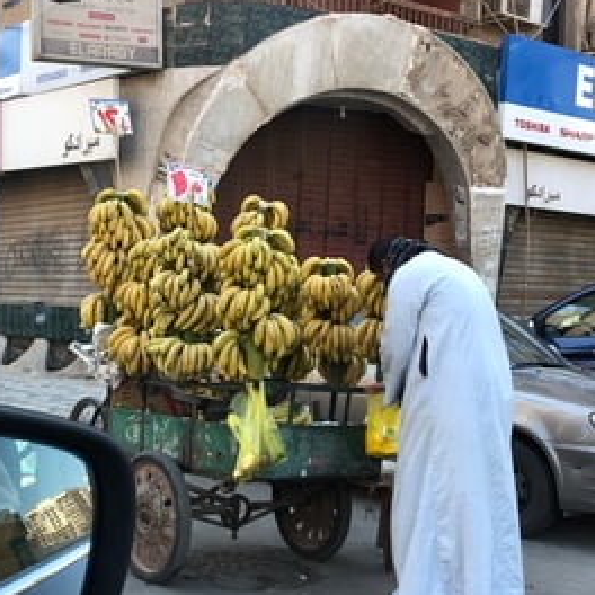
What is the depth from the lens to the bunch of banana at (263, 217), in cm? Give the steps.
Edge pixels: (231, 221), (289, 219)
True span across the line of sight ≈ 31.7 cm
Span in the image = √((289 - 231)² + (221 - 219)²) = 58 px
Focal length ≈ 1090 px
Depth = focal length · true span / span in the image = 1090 · 31.7 / 58 = 595.7 cm
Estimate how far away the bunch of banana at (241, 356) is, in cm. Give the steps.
Edge pixels: (237, 331), (238, 382)
True span across the line of sight ≈ 25.1 cm
Span in the image = √((238 - 237)² + (382 - 331)²) = 51 px
Depth = focal length · true span / span in the image = 1090 · 25.1 / 51 = 536.5 cm
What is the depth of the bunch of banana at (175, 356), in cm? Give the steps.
Edge pixels: (149, 358), (211, 358)
True span across the line of sight ≈ 31.9 cm
Span in the image = 211 - 149 = 62 px
Depth = focal length · true span / span in the image = 1090 · 31.9 / 62 = 560.8 cm
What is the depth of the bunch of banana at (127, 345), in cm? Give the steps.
Edge pixels: (125, 321), (125, 375)
True span across the line of sight ≈ 28.8 cm
Span in the image = 375 - 321 = 54 px
Depth = focal length · true span / span in the image = 1090 · 28.8 / 54 = 581.3 cm
